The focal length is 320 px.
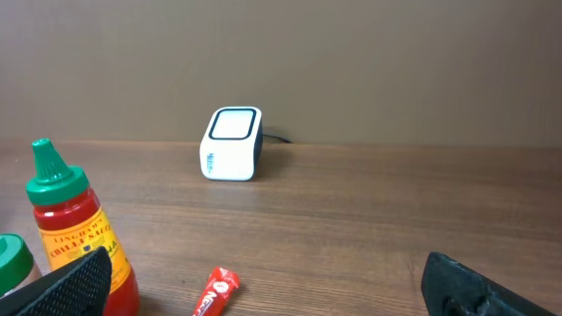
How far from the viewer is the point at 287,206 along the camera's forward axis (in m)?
0.453

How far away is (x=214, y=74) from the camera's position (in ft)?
2.019

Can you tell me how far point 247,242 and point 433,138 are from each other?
410mm

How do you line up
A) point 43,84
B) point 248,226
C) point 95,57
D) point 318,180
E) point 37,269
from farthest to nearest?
point 43,84, point 95,57, point 318,180, point 248,226, point 37,269

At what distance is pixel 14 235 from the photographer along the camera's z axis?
284 mm

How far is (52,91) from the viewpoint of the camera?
69.4 cm

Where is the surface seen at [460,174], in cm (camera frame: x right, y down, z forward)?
(27.7, 2.6, 50.9)

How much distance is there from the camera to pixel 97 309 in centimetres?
8.6

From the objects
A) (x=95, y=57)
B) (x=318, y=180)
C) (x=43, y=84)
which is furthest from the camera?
(x=43, y=84)

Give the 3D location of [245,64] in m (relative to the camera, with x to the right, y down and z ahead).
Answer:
(-0.066, -0.175, 0.597)

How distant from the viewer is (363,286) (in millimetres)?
326

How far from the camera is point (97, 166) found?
598 millimetres

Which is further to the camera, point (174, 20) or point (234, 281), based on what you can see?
point (174, 20)

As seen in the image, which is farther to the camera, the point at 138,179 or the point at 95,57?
the point at 95,57

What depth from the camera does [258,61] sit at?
0.591 m

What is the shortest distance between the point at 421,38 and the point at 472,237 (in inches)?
12.78

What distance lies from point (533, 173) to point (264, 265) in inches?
17.03

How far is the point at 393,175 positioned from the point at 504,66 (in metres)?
0.258

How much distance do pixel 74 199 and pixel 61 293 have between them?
7.60 inches

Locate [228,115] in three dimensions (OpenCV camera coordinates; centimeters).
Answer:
(-9.2, -7.6, 56.5)

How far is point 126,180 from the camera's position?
543 mm

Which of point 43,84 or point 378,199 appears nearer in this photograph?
point 378,199

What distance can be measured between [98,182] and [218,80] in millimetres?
285
